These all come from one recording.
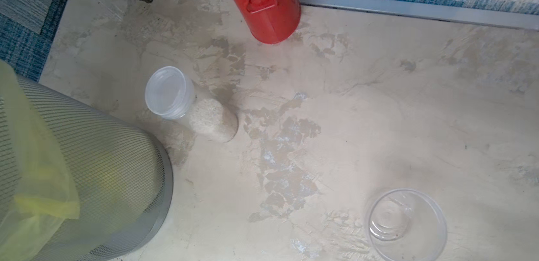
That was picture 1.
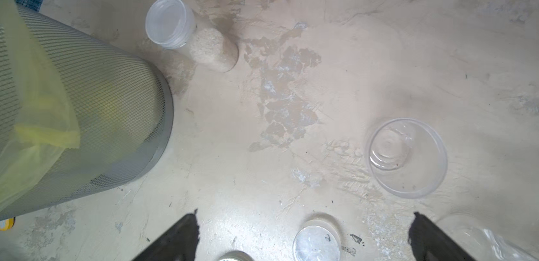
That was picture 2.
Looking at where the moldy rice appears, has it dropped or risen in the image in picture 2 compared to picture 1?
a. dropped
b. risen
b.
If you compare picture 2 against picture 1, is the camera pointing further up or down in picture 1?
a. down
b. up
b.
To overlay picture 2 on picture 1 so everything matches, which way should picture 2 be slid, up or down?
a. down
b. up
a.
